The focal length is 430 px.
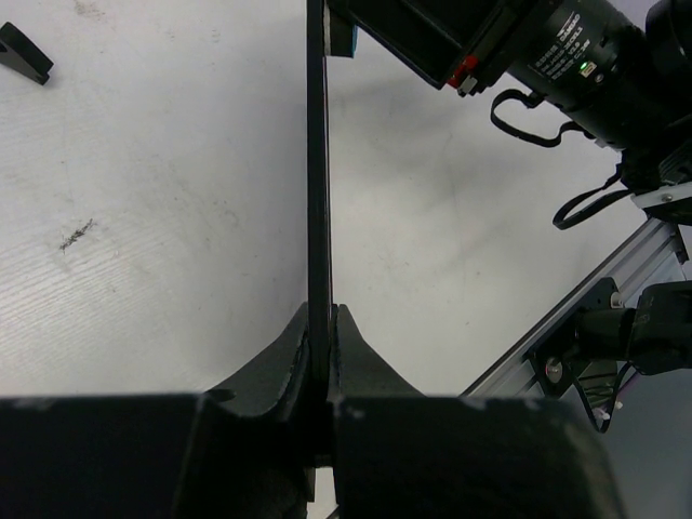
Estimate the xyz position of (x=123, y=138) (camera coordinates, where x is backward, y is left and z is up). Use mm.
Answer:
(-312, 163, 93)

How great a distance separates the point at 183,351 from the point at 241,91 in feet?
0.722

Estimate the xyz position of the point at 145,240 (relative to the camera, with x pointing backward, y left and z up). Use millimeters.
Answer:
(-310, 145, 17)

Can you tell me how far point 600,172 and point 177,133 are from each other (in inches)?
22.66

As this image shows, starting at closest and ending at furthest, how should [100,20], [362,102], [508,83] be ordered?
1. [100,20]
2. [362,102]
3. [508,83]

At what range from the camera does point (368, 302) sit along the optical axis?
394mm

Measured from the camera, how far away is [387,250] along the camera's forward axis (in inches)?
16.21

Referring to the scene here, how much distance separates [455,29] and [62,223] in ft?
0.906

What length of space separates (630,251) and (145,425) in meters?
0.733

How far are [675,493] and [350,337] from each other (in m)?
0.731

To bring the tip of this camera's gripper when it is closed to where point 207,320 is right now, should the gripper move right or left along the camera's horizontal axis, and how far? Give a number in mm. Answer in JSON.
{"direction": "left", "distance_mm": 99}

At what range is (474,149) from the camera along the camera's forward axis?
489mm

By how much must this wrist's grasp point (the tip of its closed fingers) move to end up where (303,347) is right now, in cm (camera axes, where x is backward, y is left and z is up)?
(4.8, 0.5, -0.3)

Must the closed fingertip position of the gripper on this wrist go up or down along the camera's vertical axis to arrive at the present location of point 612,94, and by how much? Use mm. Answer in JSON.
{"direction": "up", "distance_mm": 113}

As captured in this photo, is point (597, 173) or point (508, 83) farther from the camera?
point (597, 173)

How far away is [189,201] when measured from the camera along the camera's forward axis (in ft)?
1.080

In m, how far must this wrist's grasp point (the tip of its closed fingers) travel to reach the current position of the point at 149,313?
0.207

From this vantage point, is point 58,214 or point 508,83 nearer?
point 58,214

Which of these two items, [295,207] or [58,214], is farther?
[295,207]

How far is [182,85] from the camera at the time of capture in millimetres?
338

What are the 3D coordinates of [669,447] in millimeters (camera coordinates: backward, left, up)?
(-598, -464, -260)

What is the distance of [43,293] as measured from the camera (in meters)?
0.277

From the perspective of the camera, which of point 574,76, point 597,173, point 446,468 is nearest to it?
point 446,468

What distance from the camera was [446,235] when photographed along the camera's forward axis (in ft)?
1.479

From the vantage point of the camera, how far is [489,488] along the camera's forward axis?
0.098 ft

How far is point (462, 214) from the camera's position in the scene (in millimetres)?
466

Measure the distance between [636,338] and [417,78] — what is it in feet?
1.165
